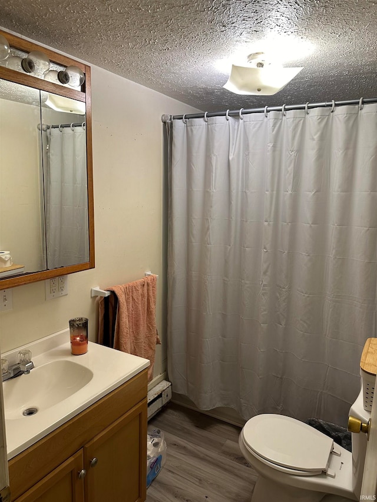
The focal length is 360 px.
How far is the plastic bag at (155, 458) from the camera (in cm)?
211.5
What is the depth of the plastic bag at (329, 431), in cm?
204.5
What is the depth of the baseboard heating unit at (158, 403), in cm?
251.2
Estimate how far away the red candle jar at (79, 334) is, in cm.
172.9
